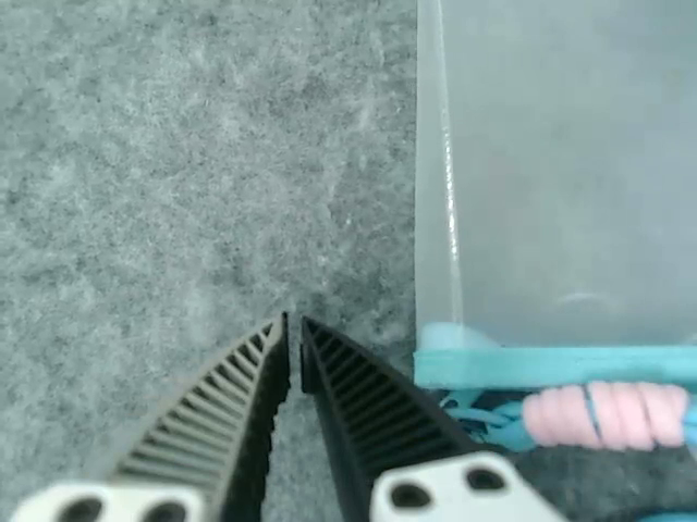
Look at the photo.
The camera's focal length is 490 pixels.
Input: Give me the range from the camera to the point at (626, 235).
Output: The point at (626, 235) sits about 0.149 m away.
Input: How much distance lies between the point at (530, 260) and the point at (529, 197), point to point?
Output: Somewhere around 0.021 m.
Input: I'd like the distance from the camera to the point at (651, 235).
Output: It's roughly 0.149 m from the lens.
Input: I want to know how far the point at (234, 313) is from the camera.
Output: Around 0.146 m.
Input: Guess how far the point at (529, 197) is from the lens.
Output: Looks like 0.154 m.
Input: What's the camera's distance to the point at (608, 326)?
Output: Close to 0.143 m.
